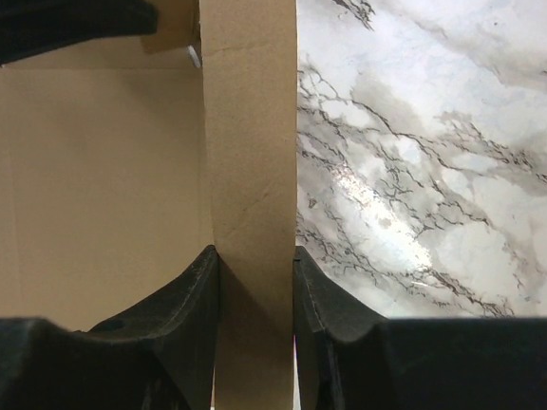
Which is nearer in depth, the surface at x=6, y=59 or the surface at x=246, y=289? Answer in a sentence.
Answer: Looking at the surface at x=6, y=59 and the surface at x=246, y=289, what sits nearer the lens is the surface at x=246, y=289.
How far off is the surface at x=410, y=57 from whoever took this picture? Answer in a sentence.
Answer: As far as I can tell, the surface at x=410, y=57 is 236 mm from the camera.
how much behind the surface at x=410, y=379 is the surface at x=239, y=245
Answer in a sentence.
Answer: How much farther the surface at x=239, y=245 is than the surface at x=410, y=379 from the camera: 98 mm.
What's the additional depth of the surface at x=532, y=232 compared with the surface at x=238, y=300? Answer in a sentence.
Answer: The camera's distance to the surface at x=532, y=232 is greater than its distance to the surface at x=238, y=300 by 119 mm.
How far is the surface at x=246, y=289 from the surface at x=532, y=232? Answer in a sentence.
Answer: Measured in 3D, the distance from the surface at x=246, y=289 to the surface at x=532, y=232 is 220 mm.
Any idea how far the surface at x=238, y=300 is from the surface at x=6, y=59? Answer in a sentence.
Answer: The 3D distance between the surface at x=238, y=300 and the surface at x=6, y=59 comes to 137 mm.
